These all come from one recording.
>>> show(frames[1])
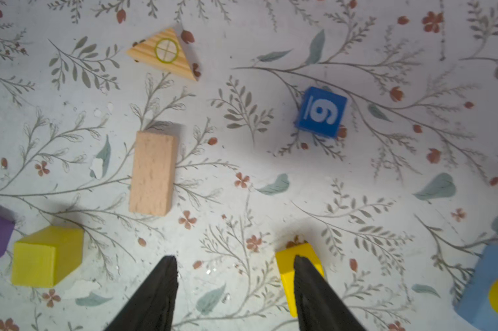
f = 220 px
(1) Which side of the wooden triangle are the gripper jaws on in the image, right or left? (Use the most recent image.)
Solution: right
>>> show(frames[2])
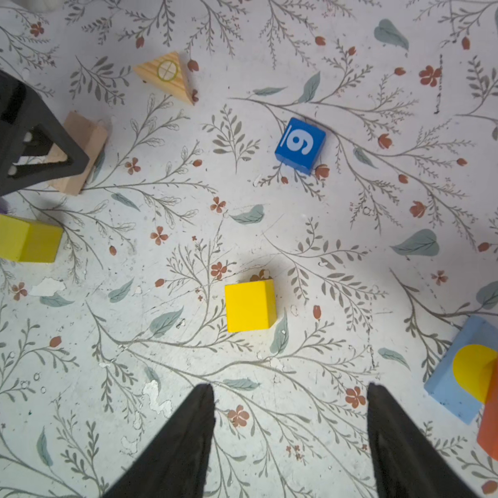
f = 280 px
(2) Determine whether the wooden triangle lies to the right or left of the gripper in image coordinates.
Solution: left
